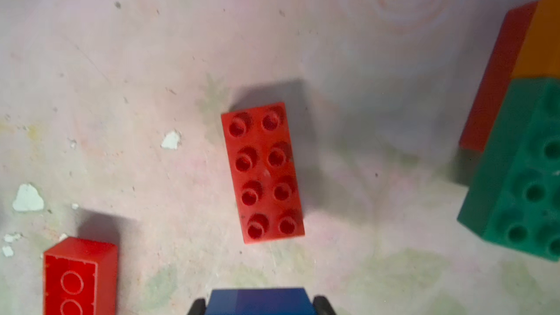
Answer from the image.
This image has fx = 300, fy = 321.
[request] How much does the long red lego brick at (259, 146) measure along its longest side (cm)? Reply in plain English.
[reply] The longest measurement of the long red lego brick at (259, 146) is around 6.3 cm.
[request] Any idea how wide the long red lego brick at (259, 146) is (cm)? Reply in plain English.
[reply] The long red lego brick at (259, 146) is roughly 3.2 cm across.
